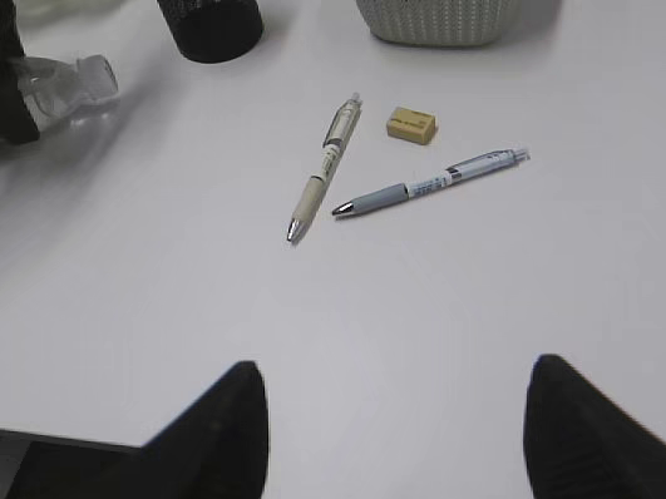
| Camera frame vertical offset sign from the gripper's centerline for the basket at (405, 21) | up |
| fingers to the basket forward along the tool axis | 43.0 cm |
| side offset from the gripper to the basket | right: 1.5 cm |
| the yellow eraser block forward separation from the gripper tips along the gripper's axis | 35.3 cm |
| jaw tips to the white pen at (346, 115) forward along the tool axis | 37.6 cm |
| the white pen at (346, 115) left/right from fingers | left: 3.1 cm |
